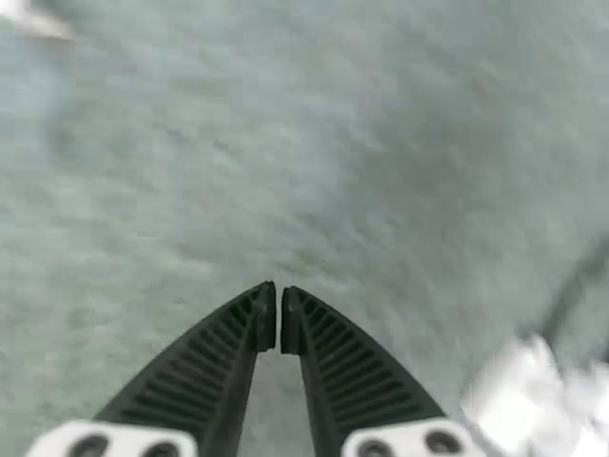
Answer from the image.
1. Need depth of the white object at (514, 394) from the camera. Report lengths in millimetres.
247 mm
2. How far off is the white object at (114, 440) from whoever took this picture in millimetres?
70 mm
